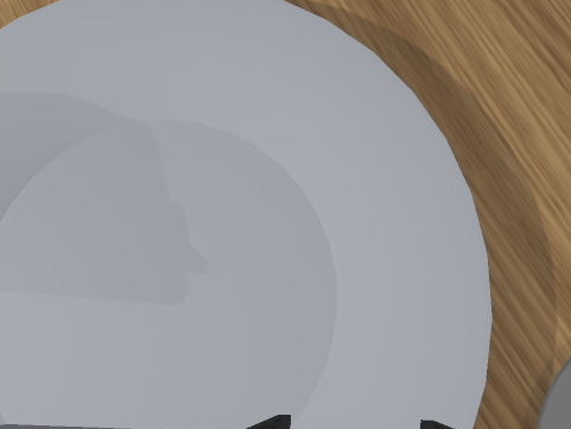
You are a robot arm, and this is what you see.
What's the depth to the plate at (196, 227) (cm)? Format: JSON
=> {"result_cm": 21.5}
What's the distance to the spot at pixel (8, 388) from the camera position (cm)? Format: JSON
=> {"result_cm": 21.3}
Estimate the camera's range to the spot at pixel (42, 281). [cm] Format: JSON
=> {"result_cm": 21.9}
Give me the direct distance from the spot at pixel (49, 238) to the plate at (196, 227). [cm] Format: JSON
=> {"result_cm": 5.9}
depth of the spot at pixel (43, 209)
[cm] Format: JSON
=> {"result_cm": 22.5}
